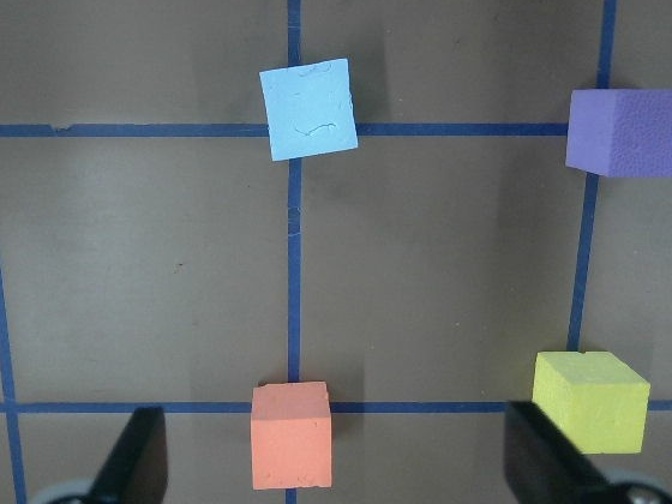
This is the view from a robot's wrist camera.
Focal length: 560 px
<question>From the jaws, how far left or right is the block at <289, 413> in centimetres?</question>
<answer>1.3 cm to the left, approximately.</answer>
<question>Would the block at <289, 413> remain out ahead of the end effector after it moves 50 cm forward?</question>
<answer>Nope</answer>
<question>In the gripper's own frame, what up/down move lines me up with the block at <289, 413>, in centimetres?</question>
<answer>Move the gripper 12.2 cm down.</answer>
